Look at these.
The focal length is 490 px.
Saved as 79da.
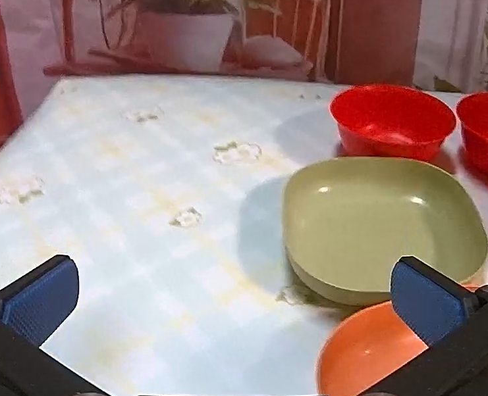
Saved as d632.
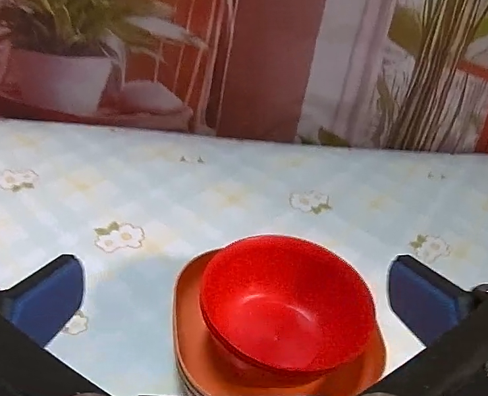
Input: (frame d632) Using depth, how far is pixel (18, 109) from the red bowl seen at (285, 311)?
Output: 48.1 centimetres.
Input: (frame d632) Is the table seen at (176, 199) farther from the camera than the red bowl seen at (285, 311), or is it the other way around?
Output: The table.
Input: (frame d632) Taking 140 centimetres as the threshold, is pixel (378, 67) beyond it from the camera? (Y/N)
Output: N.
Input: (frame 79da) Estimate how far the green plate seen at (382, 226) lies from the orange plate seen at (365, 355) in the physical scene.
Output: 12.5 centimetres.
